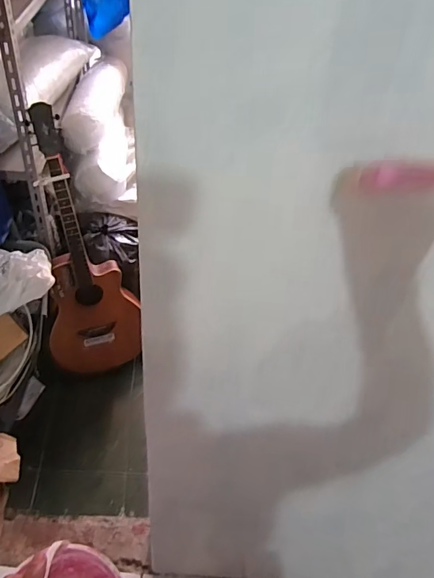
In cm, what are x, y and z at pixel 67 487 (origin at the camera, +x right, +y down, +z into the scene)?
(-53.1, 69.8, 154.0)

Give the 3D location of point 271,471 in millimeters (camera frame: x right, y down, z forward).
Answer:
(88, 324, 834)

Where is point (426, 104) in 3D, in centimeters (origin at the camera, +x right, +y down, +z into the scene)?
(15.9, -14.4, 38.2)

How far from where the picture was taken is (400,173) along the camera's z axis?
33.7 centimetres

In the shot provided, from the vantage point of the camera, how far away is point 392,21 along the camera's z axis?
34.3cm

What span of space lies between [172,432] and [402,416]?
0.349 m

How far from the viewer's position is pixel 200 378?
0.634 meters

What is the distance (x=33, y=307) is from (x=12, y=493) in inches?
25.28

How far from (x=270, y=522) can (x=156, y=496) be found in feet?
0.935

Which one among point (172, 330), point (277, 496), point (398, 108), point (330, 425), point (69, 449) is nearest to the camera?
point (398, 108)

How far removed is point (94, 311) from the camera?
1.700 meters

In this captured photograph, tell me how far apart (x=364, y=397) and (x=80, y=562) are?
0.489 metres

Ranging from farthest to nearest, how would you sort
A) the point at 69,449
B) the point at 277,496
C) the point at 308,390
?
the point at 69,449 > the point at 277,496 > the point at 308,390

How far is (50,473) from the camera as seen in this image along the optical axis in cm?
154.8

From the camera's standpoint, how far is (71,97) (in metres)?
1.935

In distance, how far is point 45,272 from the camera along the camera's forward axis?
4.447 feet

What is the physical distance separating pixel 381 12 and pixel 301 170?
0.126 m

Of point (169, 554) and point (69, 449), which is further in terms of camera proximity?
point (69, 449)

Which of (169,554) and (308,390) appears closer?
(308,390)

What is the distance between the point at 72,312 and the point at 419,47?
58.36 inches

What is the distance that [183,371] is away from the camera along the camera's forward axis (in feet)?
2.052

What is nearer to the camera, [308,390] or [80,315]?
[308,390]

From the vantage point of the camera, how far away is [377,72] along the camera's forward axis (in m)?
0.367
